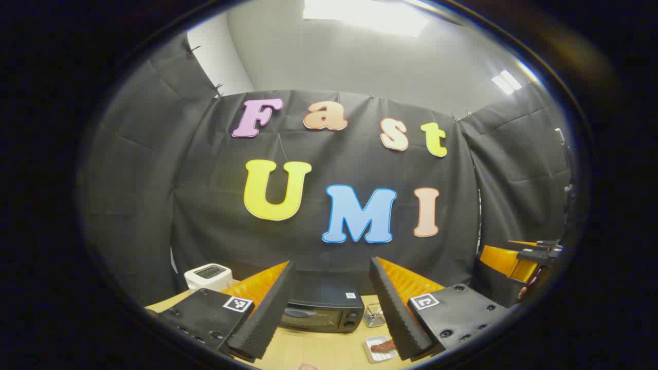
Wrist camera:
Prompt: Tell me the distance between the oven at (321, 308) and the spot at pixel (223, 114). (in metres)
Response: Best guess: 1.281 m.

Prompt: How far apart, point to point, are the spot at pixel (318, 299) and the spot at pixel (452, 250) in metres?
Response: ~0.860 m

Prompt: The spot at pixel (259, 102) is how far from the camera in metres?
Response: Around 0.861 m.

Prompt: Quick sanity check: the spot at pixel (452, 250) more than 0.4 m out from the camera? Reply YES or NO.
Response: YES

